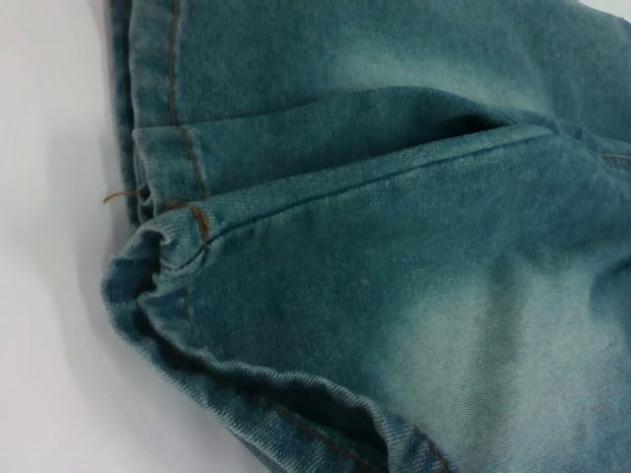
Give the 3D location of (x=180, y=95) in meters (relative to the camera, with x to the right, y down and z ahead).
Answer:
(-0.044, -0.049, 0.205)

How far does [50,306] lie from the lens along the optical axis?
0.566 ft

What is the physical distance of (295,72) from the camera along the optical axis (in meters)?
0.238

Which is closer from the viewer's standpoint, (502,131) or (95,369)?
(95,369)

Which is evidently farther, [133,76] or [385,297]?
[385,297]

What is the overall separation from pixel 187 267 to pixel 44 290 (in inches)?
1.59

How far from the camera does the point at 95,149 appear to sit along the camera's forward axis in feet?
0.628

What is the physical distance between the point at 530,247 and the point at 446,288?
0.064 metres

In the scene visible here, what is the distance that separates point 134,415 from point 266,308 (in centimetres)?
5.5

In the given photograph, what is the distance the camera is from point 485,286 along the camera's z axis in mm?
275

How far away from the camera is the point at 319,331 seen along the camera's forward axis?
0.218 metres

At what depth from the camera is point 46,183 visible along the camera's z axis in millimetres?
180

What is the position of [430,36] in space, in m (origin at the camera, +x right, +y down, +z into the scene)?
(0.060, -0.100, 0.297)

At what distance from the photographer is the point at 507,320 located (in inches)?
10.86

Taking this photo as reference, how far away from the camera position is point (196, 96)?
0.209 meters

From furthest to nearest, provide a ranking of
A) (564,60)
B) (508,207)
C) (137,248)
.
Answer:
(564,60) > (508,207) > (137,248)

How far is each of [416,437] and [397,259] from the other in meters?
0.081
